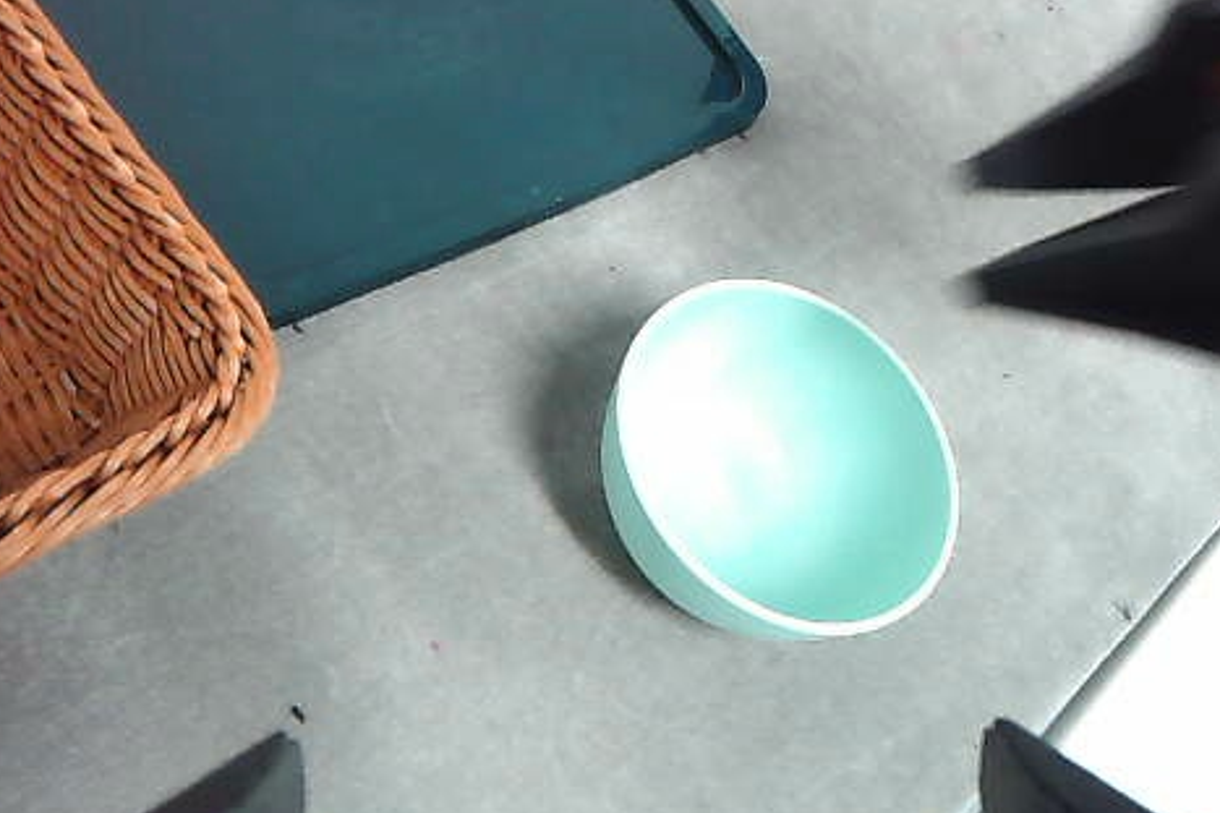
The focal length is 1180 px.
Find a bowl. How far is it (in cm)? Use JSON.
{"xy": [785, 461], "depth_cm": 43.3}
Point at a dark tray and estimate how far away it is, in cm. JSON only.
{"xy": [369, 66], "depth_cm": 42.4}
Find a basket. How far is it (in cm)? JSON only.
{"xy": [56, 369], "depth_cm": 32.6}
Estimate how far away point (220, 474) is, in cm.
34.3
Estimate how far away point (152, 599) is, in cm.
32.1
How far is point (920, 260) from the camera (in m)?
0.51
